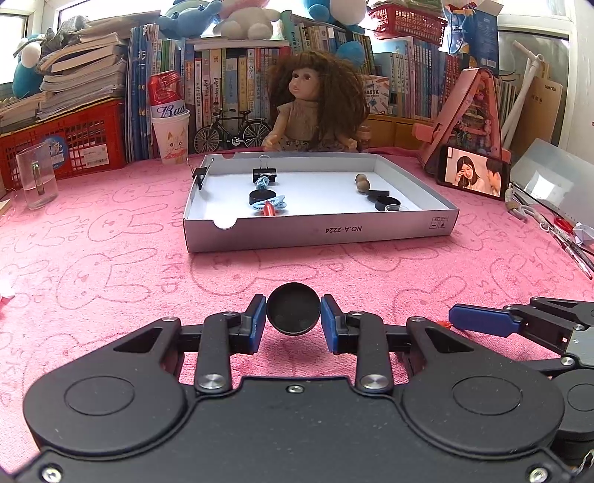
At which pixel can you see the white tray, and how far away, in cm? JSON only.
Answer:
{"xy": [319, 232], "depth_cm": 25.9}

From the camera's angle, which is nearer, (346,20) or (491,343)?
(491,343)

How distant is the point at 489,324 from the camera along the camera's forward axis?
150 mm

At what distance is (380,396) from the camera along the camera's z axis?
0.179 ft

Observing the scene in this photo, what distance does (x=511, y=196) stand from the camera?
393mm

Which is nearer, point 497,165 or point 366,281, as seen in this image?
point 366,281

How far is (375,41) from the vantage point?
24.64 inches

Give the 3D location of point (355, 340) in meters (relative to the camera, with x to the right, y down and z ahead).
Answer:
(0.023, 0.040, 0.099)

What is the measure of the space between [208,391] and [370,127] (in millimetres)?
604

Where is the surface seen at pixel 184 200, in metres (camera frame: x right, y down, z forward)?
(-0.147, -0.044, 0.345)

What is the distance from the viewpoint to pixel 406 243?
283 mm

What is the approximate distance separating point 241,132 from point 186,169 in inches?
6.52

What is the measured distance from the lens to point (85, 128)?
1.382 feet

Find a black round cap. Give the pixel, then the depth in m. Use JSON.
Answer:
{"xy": [293, 314], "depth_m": 0.162}

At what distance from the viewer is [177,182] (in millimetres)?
406

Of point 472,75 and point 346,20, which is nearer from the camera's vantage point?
point 472,75

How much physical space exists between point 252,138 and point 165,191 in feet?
0.856

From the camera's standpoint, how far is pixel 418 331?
86mm

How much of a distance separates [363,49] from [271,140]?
34.0 centimetres
